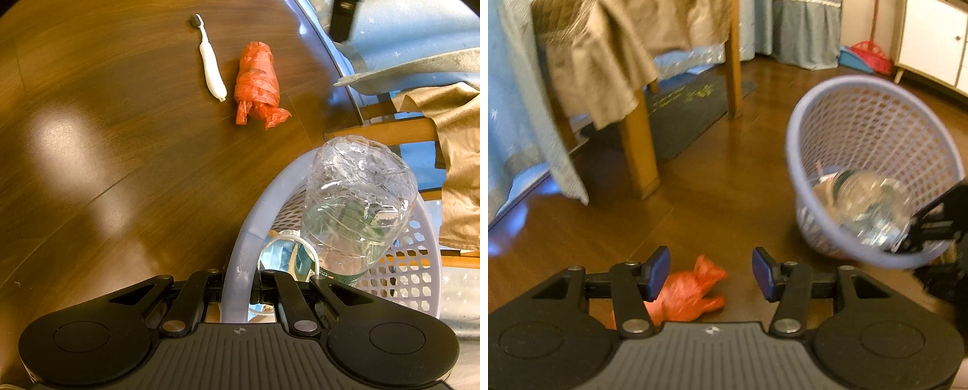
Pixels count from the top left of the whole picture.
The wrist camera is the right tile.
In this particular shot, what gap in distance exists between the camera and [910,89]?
1.116 m

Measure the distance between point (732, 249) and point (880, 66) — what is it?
147.6 centimetres

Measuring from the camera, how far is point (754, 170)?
57.2cm

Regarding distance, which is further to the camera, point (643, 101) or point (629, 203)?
point (629, 203)

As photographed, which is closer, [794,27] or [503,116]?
[503,116]

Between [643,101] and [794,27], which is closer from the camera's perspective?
[643,101]

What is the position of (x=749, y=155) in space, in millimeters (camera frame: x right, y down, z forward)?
(51, -92, 614)

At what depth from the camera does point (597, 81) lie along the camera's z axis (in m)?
0.299

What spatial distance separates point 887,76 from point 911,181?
1.332 meters

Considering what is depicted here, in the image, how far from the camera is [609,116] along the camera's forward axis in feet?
1.124

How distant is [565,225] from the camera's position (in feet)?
1.496

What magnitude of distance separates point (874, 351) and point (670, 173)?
554 millimetres

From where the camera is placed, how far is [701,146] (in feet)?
2.109

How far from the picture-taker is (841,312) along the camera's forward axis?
0.065m

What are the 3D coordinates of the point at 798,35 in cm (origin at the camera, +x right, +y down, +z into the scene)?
(36.1, -79.0, 109.2)

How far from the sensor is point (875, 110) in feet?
1.023

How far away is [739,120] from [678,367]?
74.1cm
